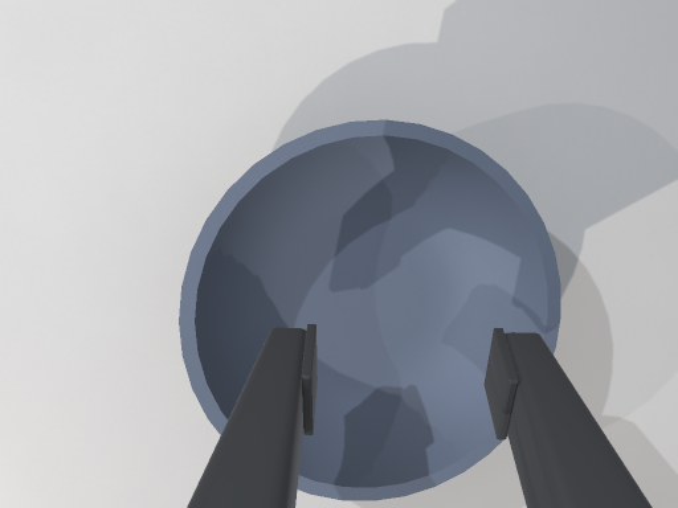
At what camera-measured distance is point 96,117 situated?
0.132 m

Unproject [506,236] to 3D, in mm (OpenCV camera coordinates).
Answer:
(36, -4, 135)

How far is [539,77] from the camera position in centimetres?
14.6

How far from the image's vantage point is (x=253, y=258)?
0.439ft

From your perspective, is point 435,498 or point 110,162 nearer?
point 110,162

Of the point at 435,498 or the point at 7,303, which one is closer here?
the point at 7,303

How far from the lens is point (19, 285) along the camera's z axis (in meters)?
0.134

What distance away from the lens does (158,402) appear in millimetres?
142

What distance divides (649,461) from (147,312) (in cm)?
13.5

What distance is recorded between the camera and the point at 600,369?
15.9cm

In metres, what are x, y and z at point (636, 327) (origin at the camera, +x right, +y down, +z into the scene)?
(0.076, 0.019, 0.159)

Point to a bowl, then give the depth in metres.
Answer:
[378, 294], 0.143 metres

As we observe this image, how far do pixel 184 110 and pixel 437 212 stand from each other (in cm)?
6.0

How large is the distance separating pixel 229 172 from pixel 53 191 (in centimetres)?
3.7

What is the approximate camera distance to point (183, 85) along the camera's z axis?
13.4 cm

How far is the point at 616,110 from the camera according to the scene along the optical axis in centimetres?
15.0

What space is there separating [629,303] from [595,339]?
0.041 feet
